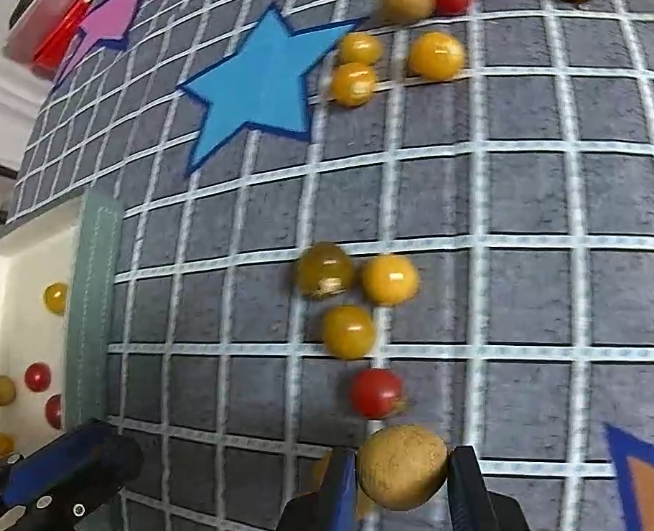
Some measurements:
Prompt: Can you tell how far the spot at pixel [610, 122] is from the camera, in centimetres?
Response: 15.3 cm.

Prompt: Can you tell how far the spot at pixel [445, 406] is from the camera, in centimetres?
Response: 15.3 cm.

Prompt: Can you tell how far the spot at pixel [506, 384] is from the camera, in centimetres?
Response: 14.6 cm.

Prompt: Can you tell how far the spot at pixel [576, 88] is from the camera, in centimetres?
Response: 16.3 cm.

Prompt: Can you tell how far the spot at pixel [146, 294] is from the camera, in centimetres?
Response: 24.1 cm.

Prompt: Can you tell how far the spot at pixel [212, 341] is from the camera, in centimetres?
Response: 21.0 cm.

